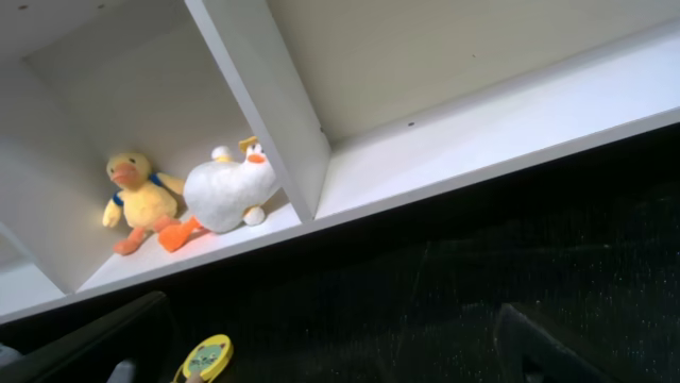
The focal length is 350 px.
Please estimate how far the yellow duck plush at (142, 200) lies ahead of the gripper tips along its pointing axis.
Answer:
Depth-wise, along the approach, the yellow duck plush at (142, 200) lies in front of the fingers by 32.0 cm.
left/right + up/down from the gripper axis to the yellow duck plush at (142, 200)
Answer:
To center the yellow duck plush at (142, 200) on the tool axis, the gripper moves 26.3 cm left and 14.9 cm down.
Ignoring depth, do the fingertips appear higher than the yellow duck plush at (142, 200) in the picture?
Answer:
No.
